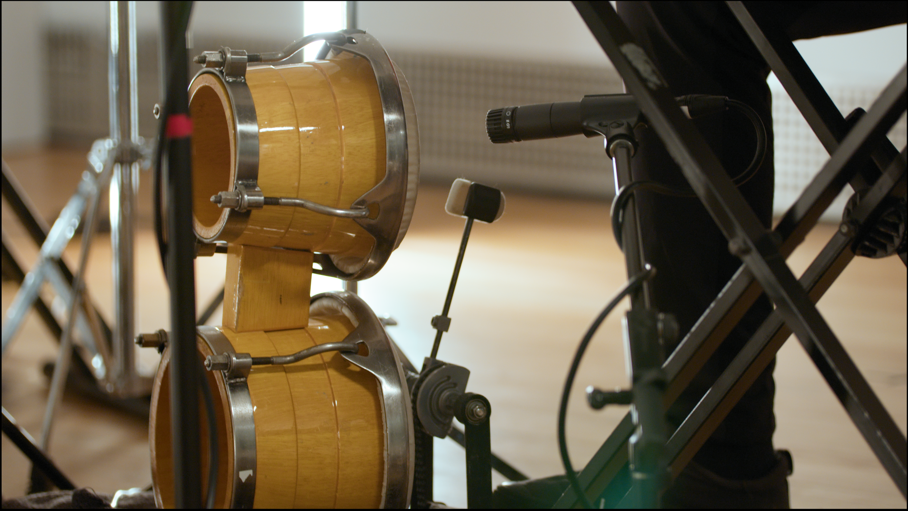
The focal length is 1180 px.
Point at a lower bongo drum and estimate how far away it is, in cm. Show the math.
Position in the image: (300, 415)
Endpoints: (150, 437), (409, 401)
Span in pixels = sqrt((409 - 150)**2 + (437 - 401)**2) = 261 px
Actual span ~ 19.1 cm
Depth = focal length * actual span / span in pixels = 1180 * 19.1 / 261 = 86.4 cm
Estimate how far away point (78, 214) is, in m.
1.51
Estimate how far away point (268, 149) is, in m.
0.82
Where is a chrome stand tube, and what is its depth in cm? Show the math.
Position in the image: (75, 307)
Endpoints: (44, 449), (110, 155)
Span in pixels = sqrt((110 - 44)**2 + (449 - 155)**2) = 301 px
Actual span ~ 35.6 cm
Depth = focal length * actual span / span in pixels = 1180 * 35.6 / 301 = 139.6 cm
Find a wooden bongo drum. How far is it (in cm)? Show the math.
Position in the image: (273, 231)
Endpoints: (291, 504), (306, 38)
Span in pixels = sqrt((306 - 291)**2 + (504 - 38)**2) = 466 px
Actual span ~ 33.8 cm
Depth = focal length * actual span / span in pixels = 1180 * 33.8 / 466 = 85.6 cm
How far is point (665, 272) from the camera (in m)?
1.00
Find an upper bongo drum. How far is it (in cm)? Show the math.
Position in the image: (307, 155)
Endpoints: (191, 113), (414, 191)
Span in pixels = sqrt((414 - 191)**2 + (191 - 113)**2) = 236 px
Actual span ~ 17.1 cm
Depth = focal length * actual span / span in pixels = 1180 * 17.1 / 236 = 85.5 cm
